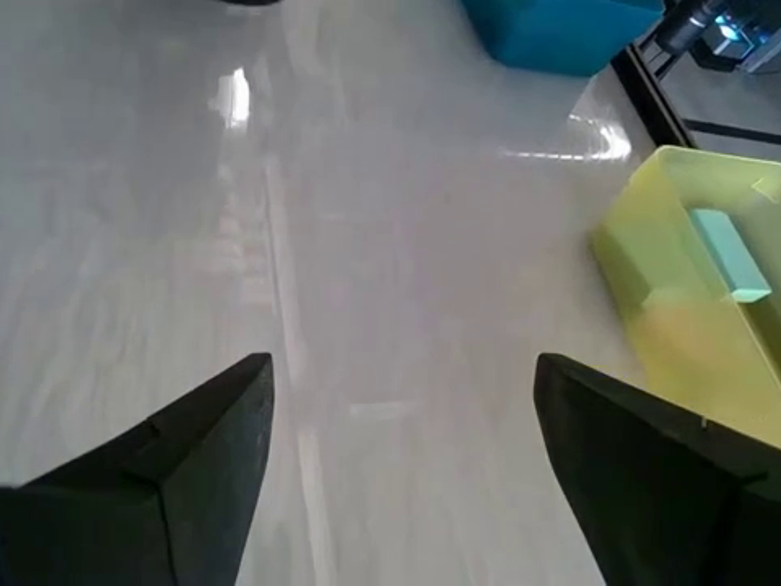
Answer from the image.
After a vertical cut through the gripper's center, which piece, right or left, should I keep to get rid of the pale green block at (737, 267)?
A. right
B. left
B.
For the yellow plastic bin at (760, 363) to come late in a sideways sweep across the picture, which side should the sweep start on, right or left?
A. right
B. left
B.
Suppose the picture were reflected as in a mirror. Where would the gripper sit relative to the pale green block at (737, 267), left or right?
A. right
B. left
A.
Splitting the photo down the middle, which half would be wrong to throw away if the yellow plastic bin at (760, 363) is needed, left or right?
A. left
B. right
B.
